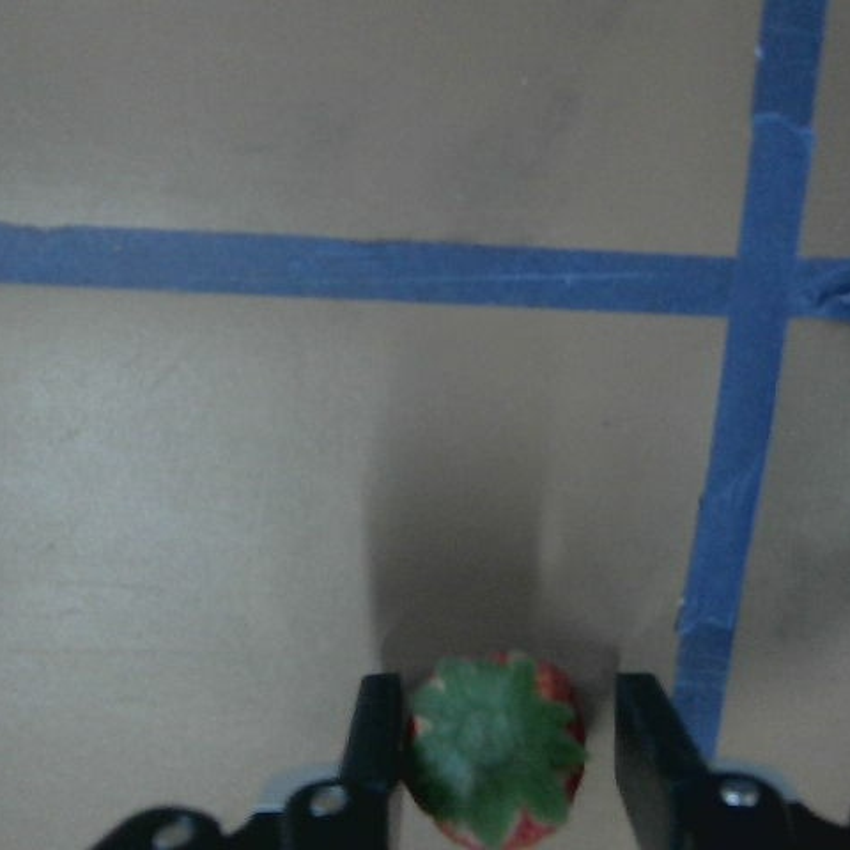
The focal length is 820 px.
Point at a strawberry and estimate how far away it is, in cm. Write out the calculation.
Pixel: (496, 730)
Edge pixels: (408, 750), (585, 750)
Size in pixels = 585 - 408 = 177 px
Real size ≈ 3.1 cm
Depth = focal length · real size / size in pixels = 820 · 3.1 / 177 = 14.4 cm
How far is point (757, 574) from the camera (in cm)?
15.0
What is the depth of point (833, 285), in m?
0.137
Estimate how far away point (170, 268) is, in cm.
13.6
